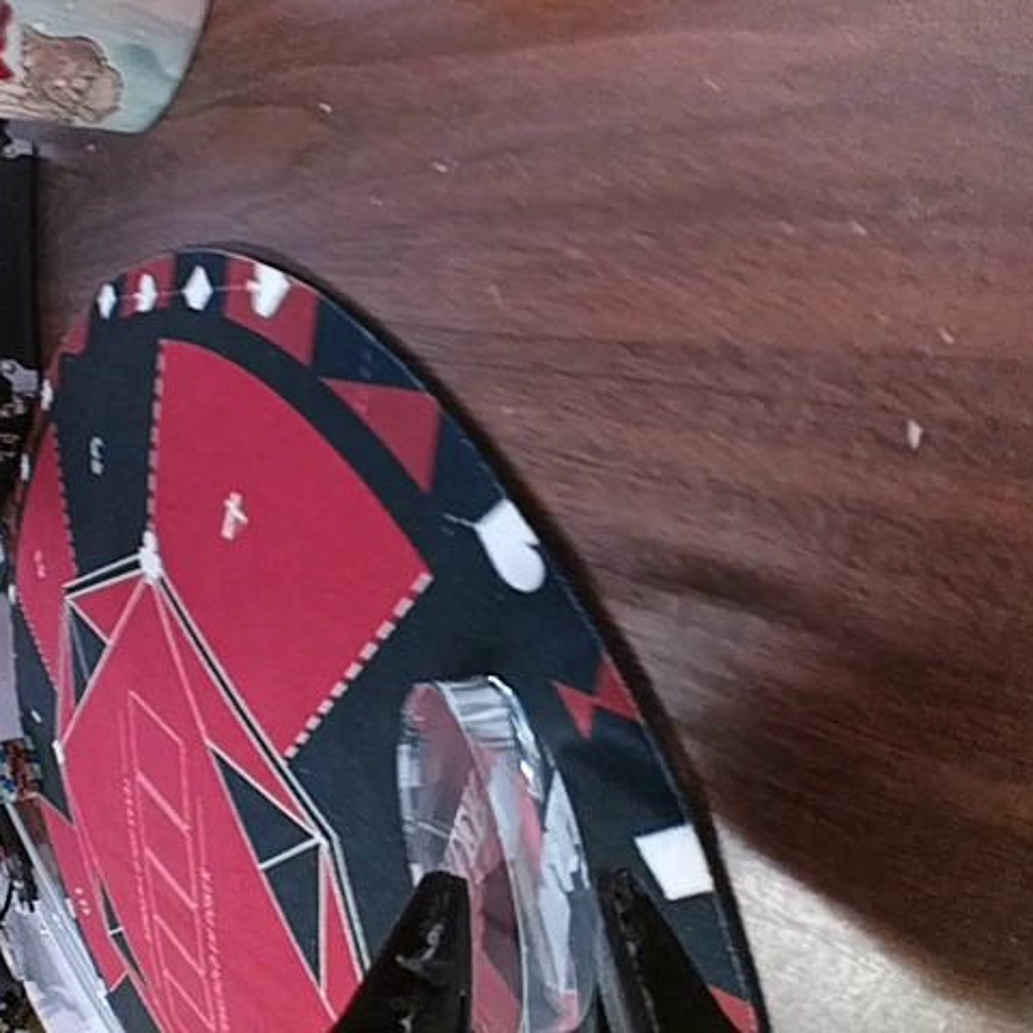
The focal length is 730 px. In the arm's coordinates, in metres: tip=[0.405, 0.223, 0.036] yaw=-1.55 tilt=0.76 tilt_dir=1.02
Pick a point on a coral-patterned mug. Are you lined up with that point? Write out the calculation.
Coral-patterned mug: at (78, 63)
Going straight down, the gripper lands at: (527, 903)
Offset right in the picture ≈ -0.167 m
Offset up in the picture ≈ 0.203 m
Picture right, in the arm's axes = (cos(yaw), sin(yaw)) = (cos(-1.55), sin(-1.55)) = (0.021, -1.000)
Picture up, in the arm's axes = (-sin(yaw), cos(yaw)) = (1.000, 0.021)
Move = offset right · picture right + offset up · picture up = -0.167 · (0.021, -1.000) + 0.203 · (1.000, 0.021) = (0.199, 0.171) m
New position = tip + move = (0.405, 0.223) + (0.199, 0.171) = (0.604, 0.394) m
Distance to move = √(0.199² + 0.171²) = 0.262 m
Lined up (within 0.02 m)? 0.262 ≥ 0.02, so no
